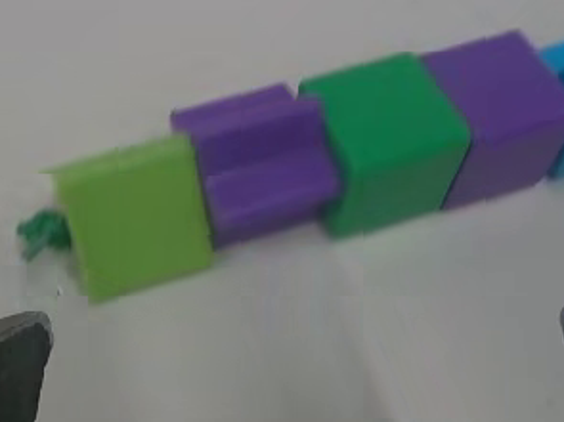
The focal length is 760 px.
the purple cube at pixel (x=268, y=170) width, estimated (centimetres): 3.4
